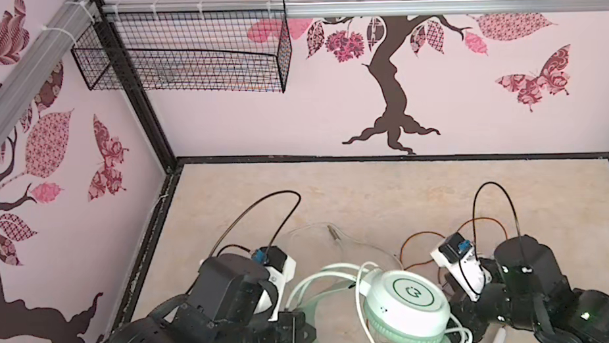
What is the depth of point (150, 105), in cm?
111.9
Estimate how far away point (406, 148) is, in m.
1.262
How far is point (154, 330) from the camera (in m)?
0.442
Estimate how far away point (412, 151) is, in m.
1.265
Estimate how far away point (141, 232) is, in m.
1.152
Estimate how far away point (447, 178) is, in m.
1.196
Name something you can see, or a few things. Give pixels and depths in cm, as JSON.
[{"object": "black wire basket", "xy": [235, 52], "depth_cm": 80.7}]
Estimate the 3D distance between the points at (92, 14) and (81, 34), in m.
0.064
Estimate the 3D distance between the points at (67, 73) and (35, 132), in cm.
13.2
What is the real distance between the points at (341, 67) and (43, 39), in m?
0.556
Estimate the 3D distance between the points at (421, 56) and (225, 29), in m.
0.415
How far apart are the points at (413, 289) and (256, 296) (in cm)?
18.0
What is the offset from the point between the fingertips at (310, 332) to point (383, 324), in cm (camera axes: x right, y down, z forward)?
10.0, -4.7, -14.4
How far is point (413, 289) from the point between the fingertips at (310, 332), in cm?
19.0
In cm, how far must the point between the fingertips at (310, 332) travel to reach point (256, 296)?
19.6
